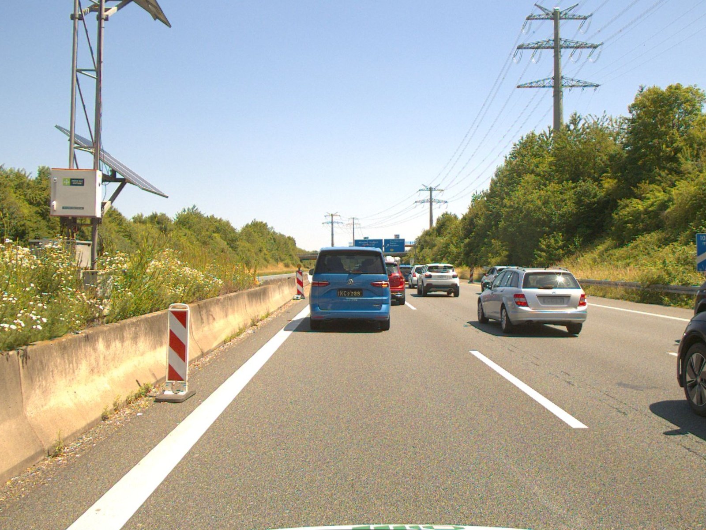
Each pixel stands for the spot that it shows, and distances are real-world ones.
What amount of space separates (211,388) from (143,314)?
177cm

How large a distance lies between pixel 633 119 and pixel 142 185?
163 feet

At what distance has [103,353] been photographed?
7337 millimetres

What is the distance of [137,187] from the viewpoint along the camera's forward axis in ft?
33.6

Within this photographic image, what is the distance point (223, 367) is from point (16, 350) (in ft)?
16.3

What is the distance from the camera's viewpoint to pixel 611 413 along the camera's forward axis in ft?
24.0

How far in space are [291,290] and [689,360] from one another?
26439 mm

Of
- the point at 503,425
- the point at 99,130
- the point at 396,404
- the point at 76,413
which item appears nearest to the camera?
the point at 76,413

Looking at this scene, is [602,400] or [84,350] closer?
[84,350]

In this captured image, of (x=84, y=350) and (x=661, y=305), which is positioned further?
(x=661, y=305)

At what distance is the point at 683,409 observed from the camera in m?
7.54

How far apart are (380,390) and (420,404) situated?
0.87 metres

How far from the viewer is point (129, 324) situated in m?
8.25

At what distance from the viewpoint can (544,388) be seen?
886 cm

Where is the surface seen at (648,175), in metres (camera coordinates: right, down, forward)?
(21.11, -6.11, 50.33)

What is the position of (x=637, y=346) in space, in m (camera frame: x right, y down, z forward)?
(5.36, 1.46, 13.29)

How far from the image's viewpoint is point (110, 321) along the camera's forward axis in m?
8.44

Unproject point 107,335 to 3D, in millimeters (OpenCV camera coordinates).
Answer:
(-2570, 707, 7537)

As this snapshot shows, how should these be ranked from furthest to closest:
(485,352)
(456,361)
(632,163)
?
(632,163) → (485,352) → (456,361)

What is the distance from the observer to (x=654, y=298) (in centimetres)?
2966

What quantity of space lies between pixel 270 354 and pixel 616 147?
5435cm

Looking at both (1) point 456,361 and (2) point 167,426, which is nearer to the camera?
(2) point 167,426

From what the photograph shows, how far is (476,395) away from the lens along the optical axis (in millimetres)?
8436
